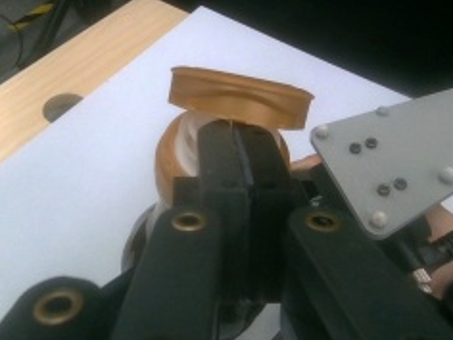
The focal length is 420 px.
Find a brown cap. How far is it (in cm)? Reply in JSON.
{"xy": [238, 98], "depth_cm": 10.6}
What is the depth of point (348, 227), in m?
0.070
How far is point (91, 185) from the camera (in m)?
0.382
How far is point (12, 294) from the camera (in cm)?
31.1
